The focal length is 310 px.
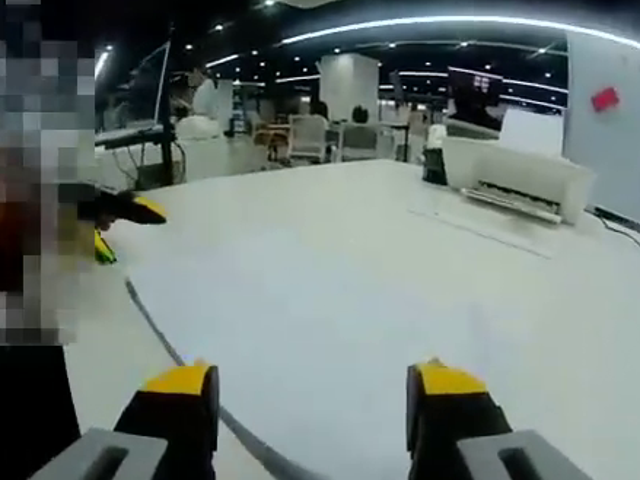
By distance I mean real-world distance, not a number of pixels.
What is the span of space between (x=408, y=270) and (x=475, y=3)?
4.220 m

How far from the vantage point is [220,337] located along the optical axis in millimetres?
222

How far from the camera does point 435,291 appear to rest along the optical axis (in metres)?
0.304

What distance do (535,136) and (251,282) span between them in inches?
38.32

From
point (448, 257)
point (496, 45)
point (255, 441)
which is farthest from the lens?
point (496, 45)

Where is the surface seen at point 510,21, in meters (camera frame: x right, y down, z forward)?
(2.408, -2.682, 2.516)

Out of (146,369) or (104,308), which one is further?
(104,308)

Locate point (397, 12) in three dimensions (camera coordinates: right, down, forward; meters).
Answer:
(1.108, -3.162, 3.322)

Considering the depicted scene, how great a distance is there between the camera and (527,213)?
0.615 metres

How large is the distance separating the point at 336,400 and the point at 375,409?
0.084 feet

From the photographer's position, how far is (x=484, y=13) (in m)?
2.663

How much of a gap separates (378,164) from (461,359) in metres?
0.985

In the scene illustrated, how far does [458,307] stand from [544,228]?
43.5 centimetres

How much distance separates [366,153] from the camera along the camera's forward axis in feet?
10.359

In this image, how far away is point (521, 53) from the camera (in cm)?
373.0

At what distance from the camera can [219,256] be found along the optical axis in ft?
1.158

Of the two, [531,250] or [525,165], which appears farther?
[525,165]

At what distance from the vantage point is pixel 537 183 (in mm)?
623

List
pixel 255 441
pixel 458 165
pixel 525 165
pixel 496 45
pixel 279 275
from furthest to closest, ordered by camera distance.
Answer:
1. pixel 496 45
2. pixel 458 165
3. pixel 525 165
4. pixel 279 275
5. pixel 255 441

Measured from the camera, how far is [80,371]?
159 millimetres

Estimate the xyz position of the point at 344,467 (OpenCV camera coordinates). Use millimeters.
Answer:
(14, 120, 129)

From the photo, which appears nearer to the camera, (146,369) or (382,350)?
(146,369)

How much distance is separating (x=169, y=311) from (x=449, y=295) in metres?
0.272
